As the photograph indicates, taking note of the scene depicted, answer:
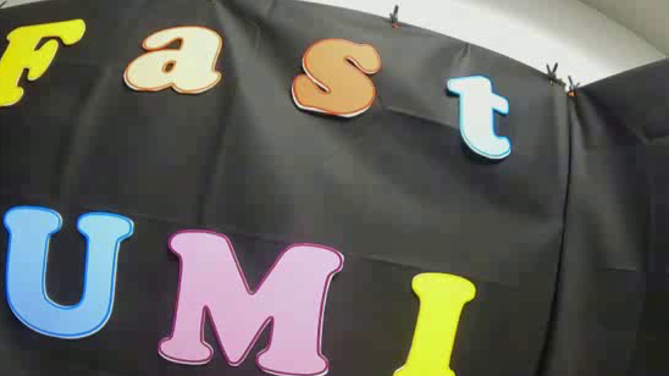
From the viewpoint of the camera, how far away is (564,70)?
1.189 m

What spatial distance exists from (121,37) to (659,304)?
150.4 cm

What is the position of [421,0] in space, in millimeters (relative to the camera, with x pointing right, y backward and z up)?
(269, -1122, 703)

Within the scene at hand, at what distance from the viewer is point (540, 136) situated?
3.435 ft

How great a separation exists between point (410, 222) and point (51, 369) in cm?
87.8

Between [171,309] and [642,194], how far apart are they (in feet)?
3.839

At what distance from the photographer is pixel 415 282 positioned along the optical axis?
82.3 cm

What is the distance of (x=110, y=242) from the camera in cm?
72.1

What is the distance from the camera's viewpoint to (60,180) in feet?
2.412

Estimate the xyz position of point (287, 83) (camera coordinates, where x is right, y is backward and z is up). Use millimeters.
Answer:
(-106, -912, 287)

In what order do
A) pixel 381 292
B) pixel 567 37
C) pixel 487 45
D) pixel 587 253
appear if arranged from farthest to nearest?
1. pixel 567 37
2. pixel 487 45
3. pixel 587 253
4. pixel 381 292

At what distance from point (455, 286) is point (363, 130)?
0.455 meters

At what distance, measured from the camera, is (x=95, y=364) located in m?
0.637

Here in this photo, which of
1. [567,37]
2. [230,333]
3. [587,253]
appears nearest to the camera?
[230,333]

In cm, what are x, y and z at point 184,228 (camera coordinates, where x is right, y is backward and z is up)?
(-30.0, -76.3, -8.4)

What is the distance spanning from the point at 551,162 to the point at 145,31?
1.151 m

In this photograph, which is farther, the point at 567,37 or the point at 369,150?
the point at 567,37

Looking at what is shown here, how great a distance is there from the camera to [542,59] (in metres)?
1.177

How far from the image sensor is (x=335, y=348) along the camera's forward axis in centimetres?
74.2

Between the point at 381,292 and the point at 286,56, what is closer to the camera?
the point at 381,292

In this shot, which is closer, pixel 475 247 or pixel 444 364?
pixel 444 364

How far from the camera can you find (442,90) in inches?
39.54

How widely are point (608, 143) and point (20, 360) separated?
1640mm
